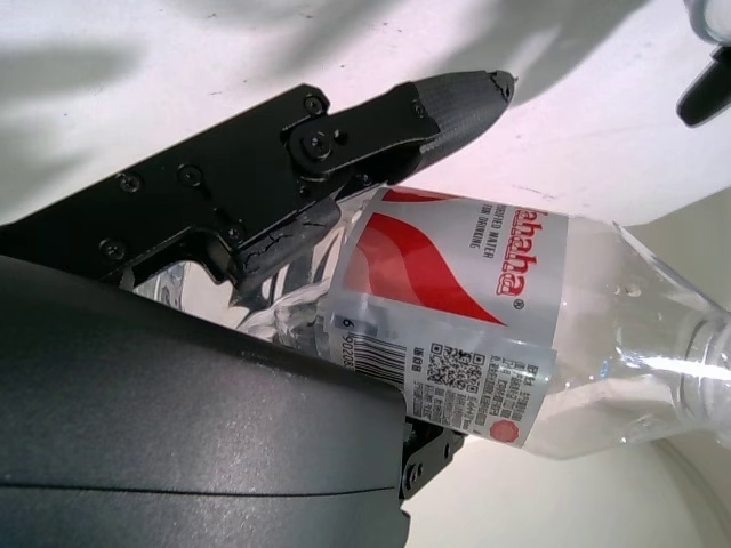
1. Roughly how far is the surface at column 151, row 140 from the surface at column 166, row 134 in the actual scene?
Around 0.4 in, point to point.
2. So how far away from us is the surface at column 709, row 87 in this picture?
Around 9.1 in.
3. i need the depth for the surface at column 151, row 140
Roughly 10.4 in.
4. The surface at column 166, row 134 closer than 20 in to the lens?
Yes.
